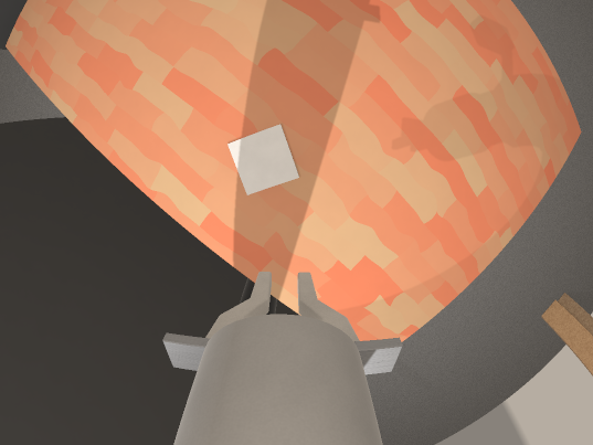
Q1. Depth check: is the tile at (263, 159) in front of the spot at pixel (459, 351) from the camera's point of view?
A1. Yes.

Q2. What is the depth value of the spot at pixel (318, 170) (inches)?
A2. In this image, the depth of the spot at pixel (318, 170) is roughly 16.8 in.

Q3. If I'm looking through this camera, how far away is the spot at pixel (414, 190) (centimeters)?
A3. The spot at pixel (414, 190) appears at a camera distance of 43.6 cm.

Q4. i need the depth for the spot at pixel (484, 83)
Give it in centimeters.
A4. Relative to the camera, the spot at pixel (484, 83) sits at a depth of 35.8 cm.

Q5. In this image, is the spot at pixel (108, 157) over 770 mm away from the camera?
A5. No.

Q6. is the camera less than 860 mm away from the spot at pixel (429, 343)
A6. No.

